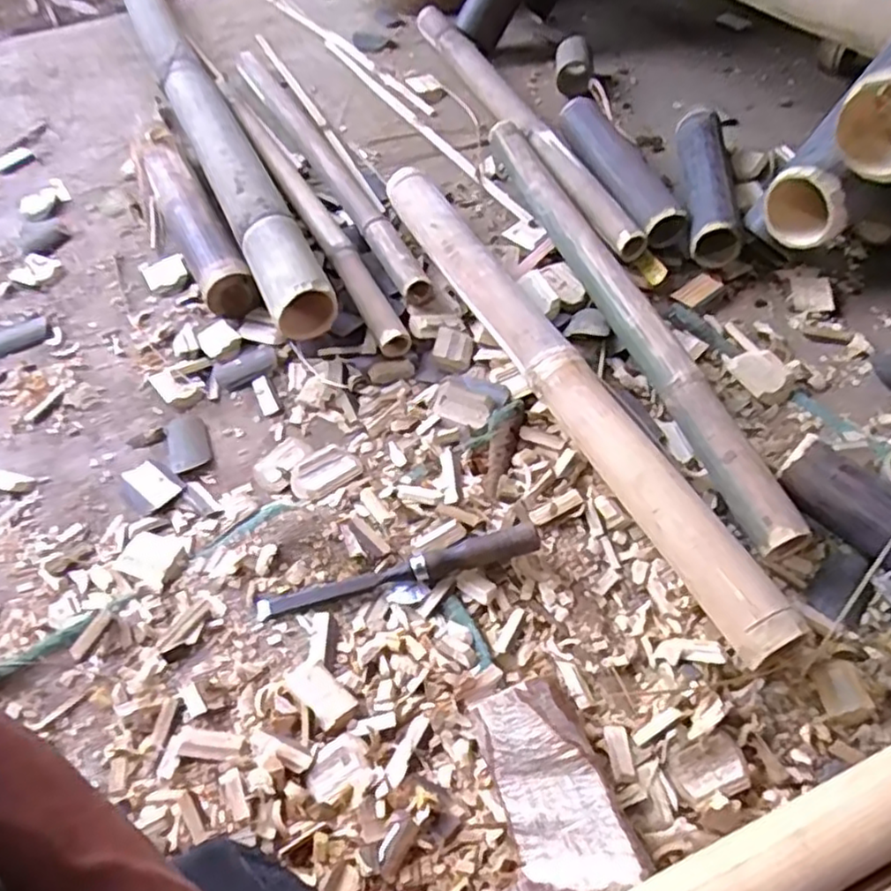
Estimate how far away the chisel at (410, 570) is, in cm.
59.1
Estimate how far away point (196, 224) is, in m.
0.83
